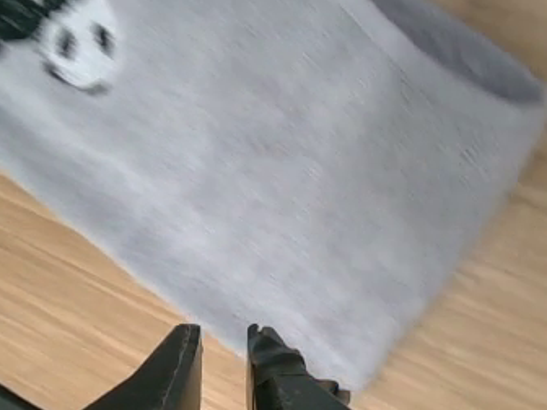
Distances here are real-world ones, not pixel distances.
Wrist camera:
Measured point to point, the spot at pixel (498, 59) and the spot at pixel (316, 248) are 84 mm apart.
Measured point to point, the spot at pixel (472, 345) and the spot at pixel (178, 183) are 119 mm apart.
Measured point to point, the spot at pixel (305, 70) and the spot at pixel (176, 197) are 71 mm apart.
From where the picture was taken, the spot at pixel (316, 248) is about 226 mm away.
